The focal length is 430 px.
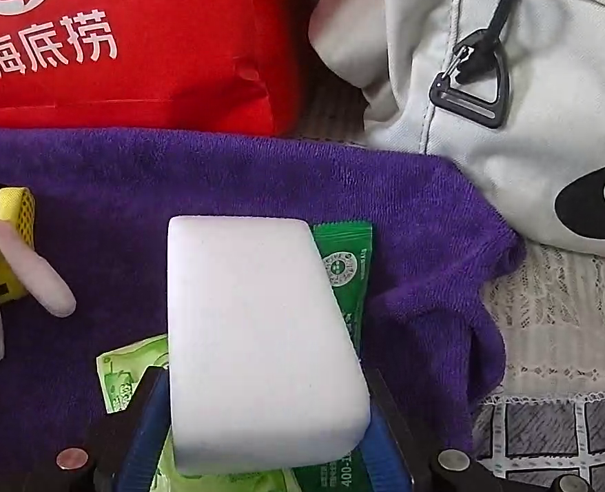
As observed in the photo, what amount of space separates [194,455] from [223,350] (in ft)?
0.089

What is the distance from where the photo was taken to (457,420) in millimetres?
118

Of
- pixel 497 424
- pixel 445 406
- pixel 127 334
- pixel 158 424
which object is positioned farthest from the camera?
pixel 127 334

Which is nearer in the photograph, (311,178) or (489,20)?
(489,20)

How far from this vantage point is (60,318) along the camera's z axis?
172 mm

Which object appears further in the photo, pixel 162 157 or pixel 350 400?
pixel 162 157

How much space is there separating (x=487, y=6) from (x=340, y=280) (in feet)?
0.414

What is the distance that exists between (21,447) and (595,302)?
0.901 feet

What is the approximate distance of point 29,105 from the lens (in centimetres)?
20.3

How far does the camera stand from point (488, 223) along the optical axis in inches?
5.94

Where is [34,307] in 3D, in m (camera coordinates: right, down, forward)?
(-0.129, 0.029, 0.175)

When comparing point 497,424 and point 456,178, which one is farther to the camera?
point 456,178

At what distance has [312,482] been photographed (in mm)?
125

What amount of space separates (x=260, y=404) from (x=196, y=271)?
0.045 metres

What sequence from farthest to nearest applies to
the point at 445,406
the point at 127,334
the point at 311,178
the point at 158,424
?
1. the point at 311,178
2. the point at 127,334
3. the point at 445,406
4. the point at 158,424

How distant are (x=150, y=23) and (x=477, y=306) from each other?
6.68 inches

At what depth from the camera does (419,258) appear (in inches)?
6.12

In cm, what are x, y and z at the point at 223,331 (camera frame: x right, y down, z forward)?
(-2.0, 2.2, 10.5)

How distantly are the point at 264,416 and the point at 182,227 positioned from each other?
6.8cm

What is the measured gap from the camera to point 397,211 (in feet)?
0.578

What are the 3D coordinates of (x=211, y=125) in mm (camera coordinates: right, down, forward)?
(-44, -60, 199)

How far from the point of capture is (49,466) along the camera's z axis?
0.204ft

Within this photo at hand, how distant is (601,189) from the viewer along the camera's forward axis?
0.147 m
